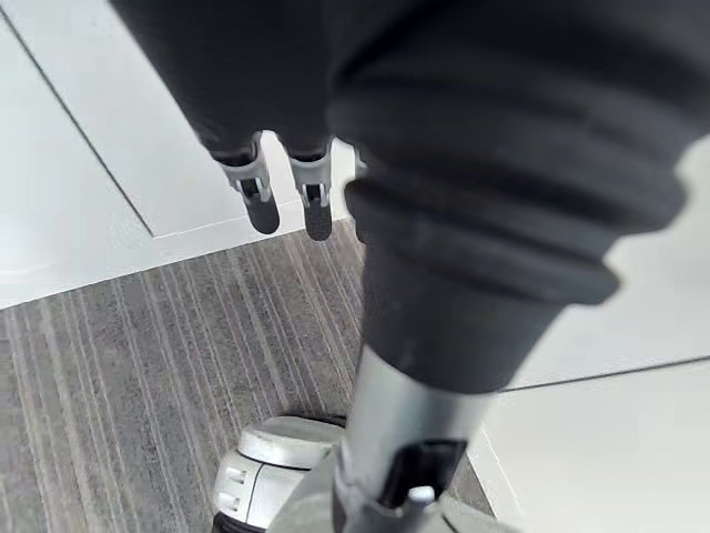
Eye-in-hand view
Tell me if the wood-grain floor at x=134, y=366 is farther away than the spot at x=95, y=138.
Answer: yes
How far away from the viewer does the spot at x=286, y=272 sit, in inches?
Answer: Somewhere near 27.0 in.
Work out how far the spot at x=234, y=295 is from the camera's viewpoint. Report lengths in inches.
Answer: Its depth is about 25.6 in.
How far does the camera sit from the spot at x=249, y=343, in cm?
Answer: Roughly 62.6 cm.
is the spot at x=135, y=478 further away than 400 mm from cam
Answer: yes
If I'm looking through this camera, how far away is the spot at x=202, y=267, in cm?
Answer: 65.6 cm.
